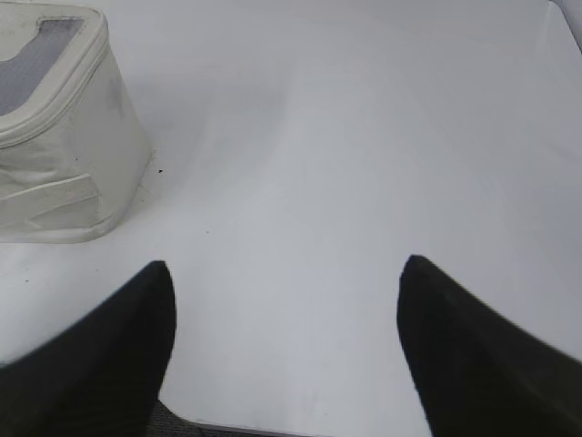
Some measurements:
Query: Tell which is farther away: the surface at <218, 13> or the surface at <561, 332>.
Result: surface at <218, 13>
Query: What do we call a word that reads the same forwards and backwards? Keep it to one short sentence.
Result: A word like that is called a palindrome.
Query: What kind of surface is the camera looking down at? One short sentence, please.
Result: It is a smooth, plain white surface, like a tabletop.
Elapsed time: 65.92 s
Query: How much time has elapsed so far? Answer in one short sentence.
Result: The elapsed time is 65.92 s.
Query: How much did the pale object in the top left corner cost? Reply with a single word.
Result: Unknown
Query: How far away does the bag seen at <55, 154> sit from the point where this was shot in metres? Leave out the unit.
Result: 0.321
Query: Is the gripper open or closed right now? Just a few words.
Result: It's open.
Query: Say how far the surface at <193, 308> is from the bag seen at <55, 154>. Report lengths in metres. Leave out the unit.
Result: 0.156
